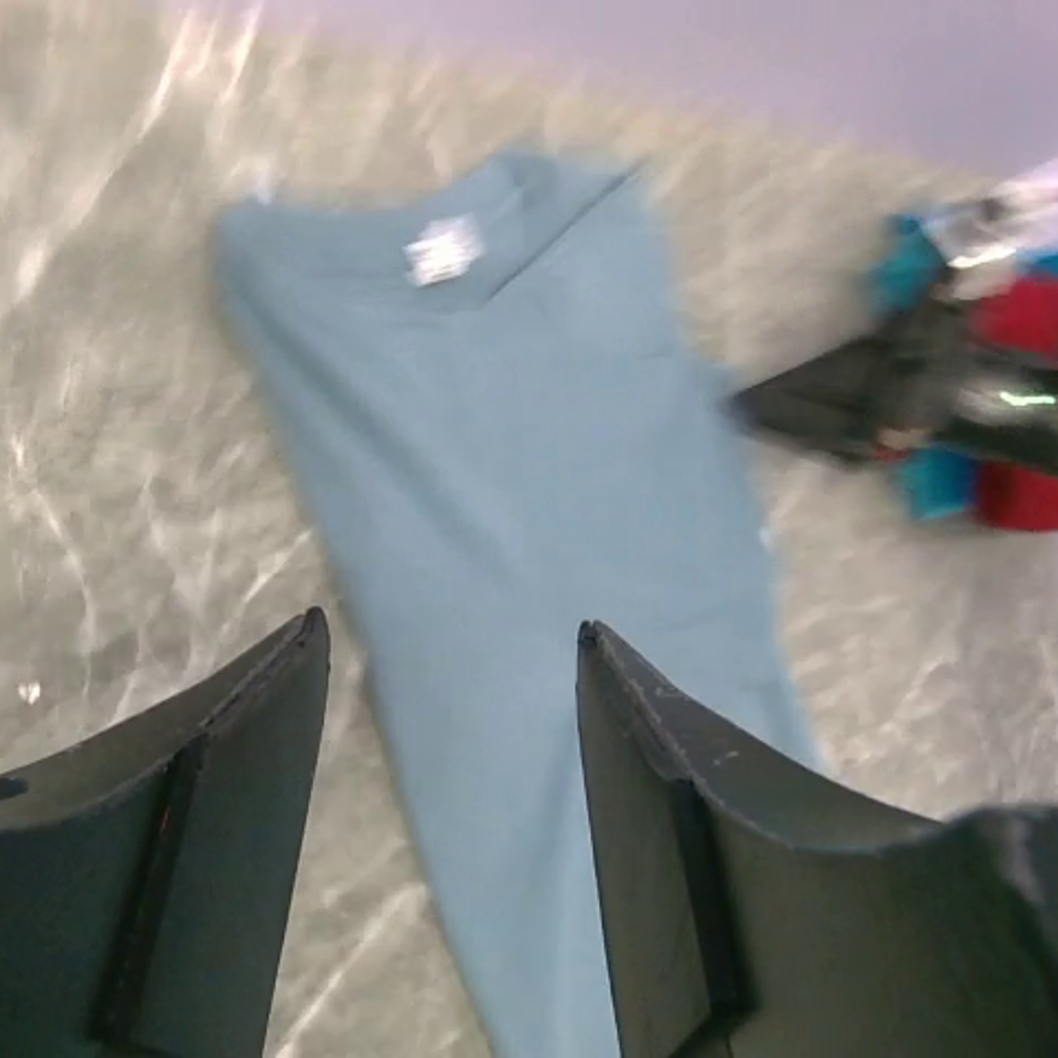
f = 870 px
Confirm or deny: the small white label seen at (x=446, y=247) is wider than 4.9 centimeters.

no

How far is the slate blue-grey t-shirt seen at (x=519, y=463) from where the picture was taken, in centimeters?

43.2 centimeters

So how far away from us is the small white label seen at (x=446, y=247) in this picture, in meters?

0.420 meters

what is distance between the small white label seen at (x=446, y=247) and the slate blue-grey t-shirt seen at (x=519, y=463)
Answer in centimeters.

11.1 centimeters

